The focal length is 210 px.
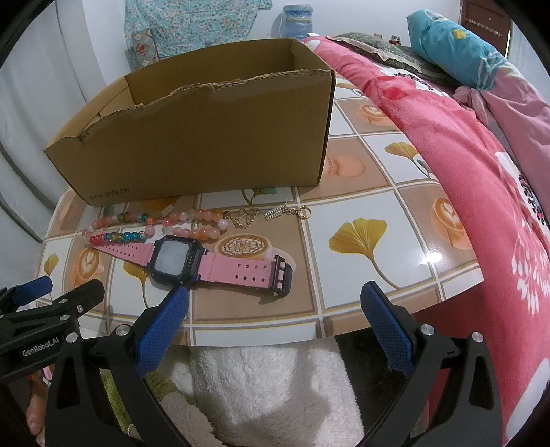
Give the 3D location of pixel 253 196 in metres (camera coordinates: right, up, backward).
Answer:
(-0.019, 0.030, -0.197)

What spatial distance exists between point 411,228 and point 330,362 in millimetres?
128

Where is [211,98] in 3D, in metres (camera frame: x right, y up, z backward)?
(-0.044, 0.091, -0.125)

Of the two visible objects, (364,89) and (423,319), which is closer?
(423,319)

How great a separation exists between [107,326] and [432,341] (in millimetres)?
230

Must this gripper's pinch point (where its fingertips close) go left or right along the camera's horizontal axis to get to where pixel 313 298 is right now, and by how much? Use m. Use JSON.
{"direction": "right", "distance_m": 0.028}

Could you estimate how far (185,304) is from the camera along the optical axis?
113 millimetres

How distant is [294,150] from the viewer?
172mm

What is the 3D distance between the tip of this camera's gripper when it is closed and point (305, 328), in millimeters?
39

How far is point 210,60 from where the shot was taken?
0.25m

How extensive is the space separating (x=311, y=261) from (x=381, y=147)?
0.17 metres

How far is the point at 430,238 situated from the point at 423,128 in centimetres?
18.4

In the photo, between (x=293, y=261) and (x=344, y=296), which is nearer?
(x=344, y=296)

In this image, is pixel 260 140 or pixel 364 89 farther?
pixel 364 89

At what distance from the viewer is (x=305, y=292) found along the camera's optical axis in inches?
5.78

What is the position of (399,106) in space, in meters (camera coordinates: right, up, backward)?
(0.205, 0.196, -0.255)

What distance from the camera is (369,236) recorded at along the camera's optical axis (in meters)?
0.16

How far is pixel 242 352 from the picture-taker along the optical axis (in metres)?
0.13

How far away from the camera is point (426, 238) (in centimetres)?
14.7

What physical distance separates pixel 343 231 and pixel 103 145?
0.758 ft

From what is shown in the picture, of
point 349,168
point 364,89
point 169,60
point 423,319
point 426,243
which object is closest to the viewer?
point 423,319

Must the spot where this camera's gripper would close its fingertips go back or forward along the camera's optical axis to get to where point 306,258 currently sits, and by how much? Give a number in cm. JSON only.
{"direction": "forward", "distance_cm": 3.2}

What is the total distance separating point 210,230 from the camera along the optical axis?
0.17 m

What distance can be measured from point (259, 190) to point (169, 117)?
0.11 meters

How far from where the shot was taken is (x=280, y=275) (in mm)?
140

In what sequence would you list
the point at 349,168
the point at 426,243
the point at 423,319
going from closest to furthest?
the point at 423,319 → the point at 426,243 → the point at 349,168

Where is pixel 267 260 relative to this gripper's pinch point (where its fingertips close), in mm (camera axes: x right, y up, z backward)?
(-5, 11, -33)
